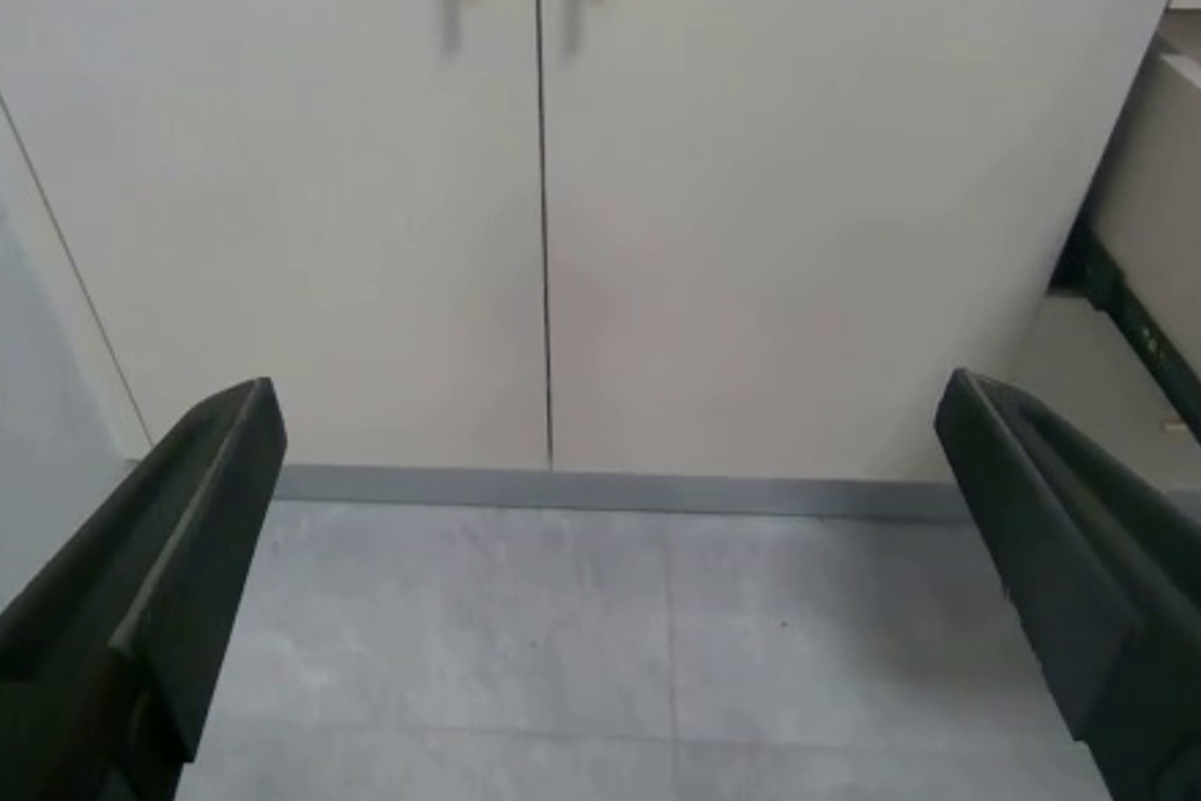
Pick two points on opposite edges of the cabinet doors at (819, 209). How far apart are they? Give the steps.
Physical span ≈ 41.4 cm
Edge pixels: (548, 209), (1076, 209)
Apparent span = 1076 - 548 = 528 px
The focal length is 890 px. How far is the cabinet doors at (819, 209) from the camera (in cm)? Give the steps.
Depth = focal length * physical span / apparent span = 890 * 41.4 / 528 = 69.8 cm
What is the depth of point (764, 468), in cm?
91.2
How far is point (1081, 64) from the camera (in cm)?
61.0
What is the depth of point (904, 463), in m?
0.89
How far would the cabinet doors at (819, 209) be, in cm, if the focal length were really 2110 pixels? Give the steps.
Depth = focal length * physical span / apparent span = 2110 * 41.4 / 528 = 165.4 cm
